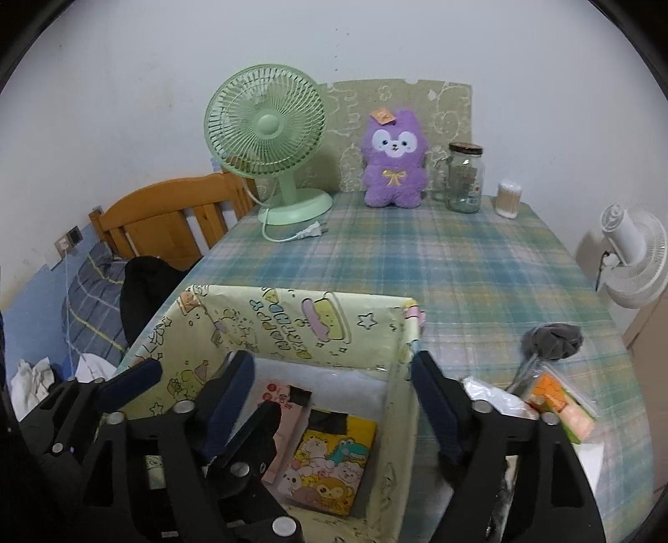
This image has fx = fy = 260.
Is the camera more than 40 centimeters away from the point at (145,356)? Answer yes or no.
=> No.
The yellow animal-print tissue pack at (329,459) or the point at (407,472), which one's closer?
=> The point at (407,472).
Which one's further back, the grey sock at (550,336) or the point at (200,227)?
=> The point at (200,227).
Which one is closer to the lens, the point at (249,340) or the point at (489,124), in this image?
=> The point at (249,340).
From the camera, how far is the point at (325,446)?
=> 15 centimeters.
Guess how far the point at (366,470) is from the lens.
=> 14 centimeters.
